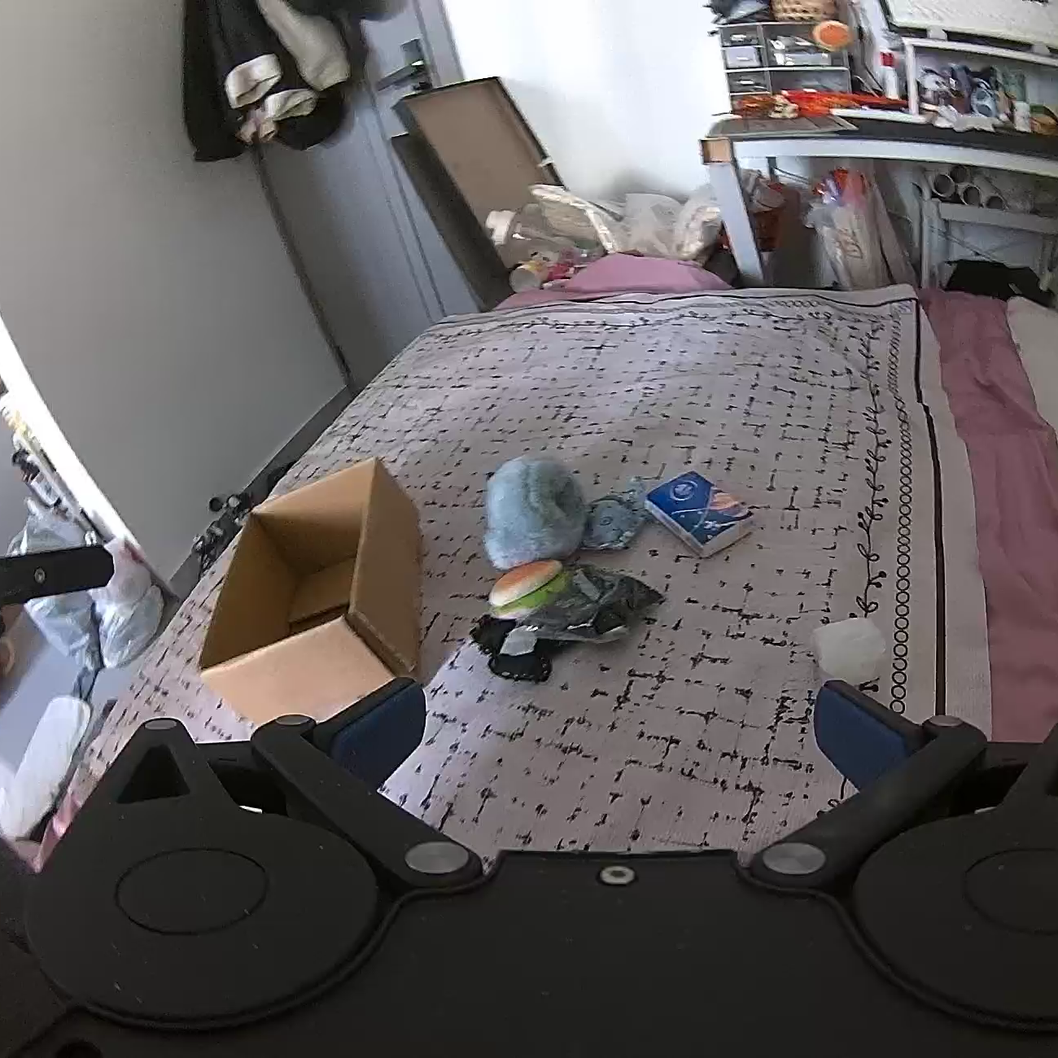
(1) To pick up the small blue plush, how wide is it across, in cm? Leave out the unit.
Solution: 7.8
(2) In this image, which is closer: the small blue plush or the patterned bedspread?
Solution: patterned bedspread
